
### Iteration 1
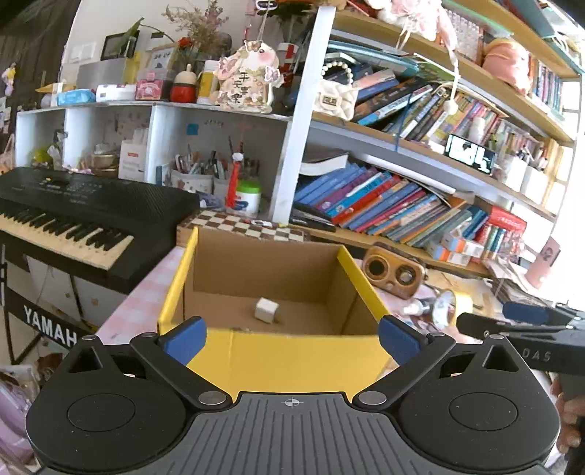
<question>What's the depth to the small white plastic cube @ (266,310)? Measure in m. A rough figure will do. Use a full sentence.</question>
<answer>The camera depth at the small white plastic cube @ (266,310) is 0.40 meters.</answer>

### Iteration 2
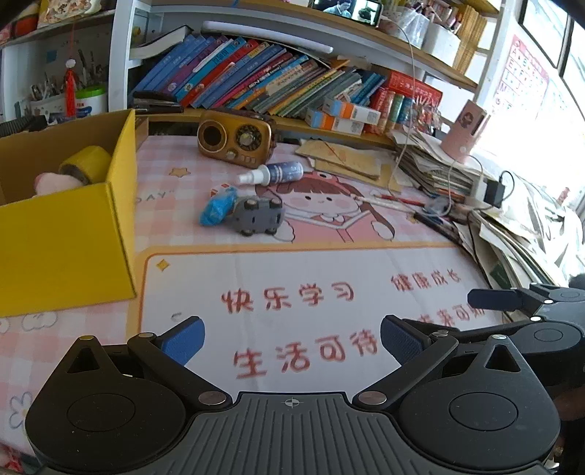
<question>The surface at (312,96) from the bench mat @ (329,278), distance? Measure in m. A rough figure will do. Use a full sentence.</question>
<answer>A string stretched from the surface at (312,96) to the bench mat @ (329,278) would measure 0.53 meters.</answer>

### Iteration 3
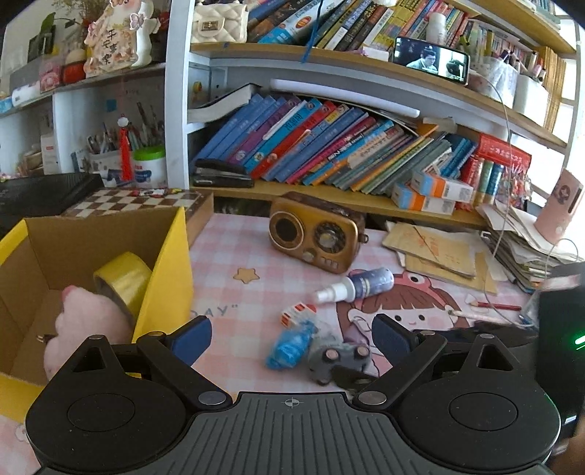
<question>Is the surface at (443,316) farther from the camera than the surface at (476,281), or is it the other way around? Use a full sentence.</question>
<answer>Given the surface at (443,316) and the surface at (476,281), the farther one from the lens is the surface at (476,281).</answer>
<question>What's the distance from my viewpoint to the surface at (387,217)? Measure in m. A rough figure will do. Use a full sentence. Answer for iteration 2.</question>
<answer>Measured from the camera, the surface at (387,217) is 0.44 meters away.</answer>
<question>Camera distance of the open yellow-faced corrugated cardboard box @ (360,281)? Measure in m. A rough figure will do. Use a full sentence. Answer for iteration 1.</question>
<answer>The open yellow-faced corrugated cardboard box @ (360,281) sits 0.37 meters from the camera.</answer>

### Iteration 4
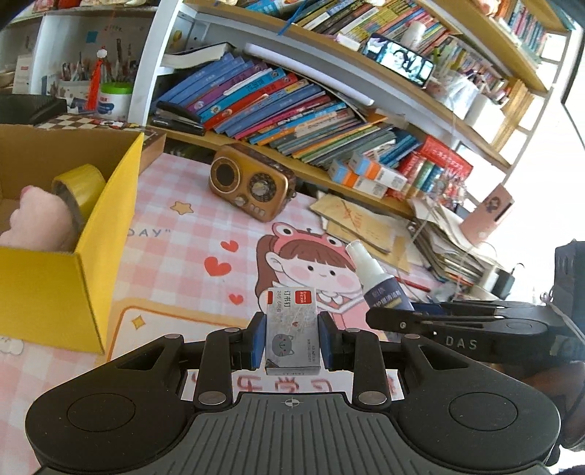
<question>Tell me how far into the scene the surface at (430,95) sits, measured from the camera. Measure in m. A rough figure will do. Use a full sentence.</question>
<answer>The surface at (430,95) has a depth from the camera of 0.47 meters.</answer>
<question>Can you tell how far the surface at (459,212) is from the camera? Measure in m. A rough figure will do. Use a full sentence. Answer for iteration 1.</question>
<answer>The distance between the camera and the surface at (459,212) comes out to 0.74 meters.</answer>

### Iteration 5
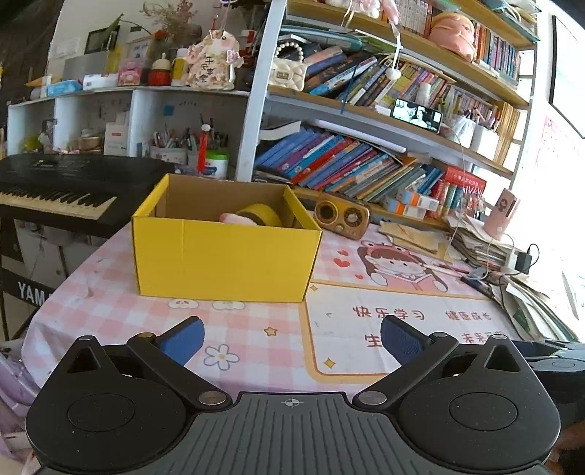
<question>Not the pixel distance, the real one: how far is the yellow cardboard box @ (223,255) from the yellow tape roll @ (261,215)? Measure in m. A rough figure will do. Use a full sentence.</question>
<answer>In the real scene, the yellow cardboard box @ (223,255) and the yellow tape roll @ (261,215) are separated by 0.15 meters, point to point.</answer>
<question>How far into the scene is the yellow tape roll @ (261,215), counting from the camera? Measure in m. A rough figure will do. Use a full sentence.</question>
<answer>In camera coordinates, the yellow tape roll @ (261,215) has a depth of 0.47 meters.</answer>
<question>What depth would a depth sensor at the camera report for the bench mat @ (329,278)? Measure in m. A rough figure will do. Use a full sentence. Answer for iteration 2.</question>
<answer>The estimated depth of the bench mat @ (329,278) from the camera is 0.30 meters.</answer>
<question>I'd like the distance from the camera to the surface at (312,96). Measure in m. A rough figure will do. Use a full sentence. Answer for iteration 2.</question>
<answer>Measured from the camera, the surface at (312,96) is 0.62 meters away.</answer>
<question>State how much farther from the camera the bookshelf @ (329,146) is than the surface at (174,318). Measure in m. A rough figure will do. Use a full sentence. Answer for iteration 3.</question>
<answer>The depth of the bookshelf @ (329,146) exceeds that of the surface at (174,318) by 0.33 meters.</answer>
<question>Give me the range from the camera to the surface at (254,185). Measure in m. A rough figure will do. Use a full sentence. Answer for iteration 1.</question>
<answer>From where the picture was taken, the surface at (254,185) is about 0.76 meters away.</answer>
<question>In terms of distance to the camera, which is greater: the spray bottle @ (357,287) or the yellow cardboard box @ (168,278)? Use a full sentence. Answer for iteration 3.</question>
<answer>Of the pair the spray bottle @ (357,287) and the yellow cardboard box @ (168,278), the one farther out is the spray bottle.</answer>
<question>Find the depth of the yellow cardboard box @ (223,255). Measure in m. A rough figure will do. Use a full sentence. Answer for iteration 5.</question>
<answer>The photo places the yellow cardboard box @ (223,255) at a depth of 0.33 meters.</answer>
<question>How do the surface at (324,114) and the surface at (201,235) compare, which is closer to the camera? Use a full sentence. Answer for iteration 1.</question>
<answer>Between the surface at (324,114) and the surface at (201,235), the one closer to the camera is the surface at (201,235).</answer>
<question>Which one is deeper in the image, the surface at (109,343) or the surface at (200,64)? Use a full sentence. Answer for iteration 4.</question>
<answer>Of the surface at (200,64) and the surface at (109,343), the more remote from the camera is the surface at (200,64).</answer>
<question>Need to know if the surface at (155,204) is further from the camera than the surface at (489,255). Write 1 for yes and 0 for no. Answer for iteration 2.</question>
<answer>0</answer>
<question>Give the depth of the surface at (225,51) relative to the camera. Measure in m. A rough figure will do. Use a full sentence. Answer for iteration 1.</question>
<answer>Looking through the camera, the surface at (225,51) is about 0.63 meters away.</answer>
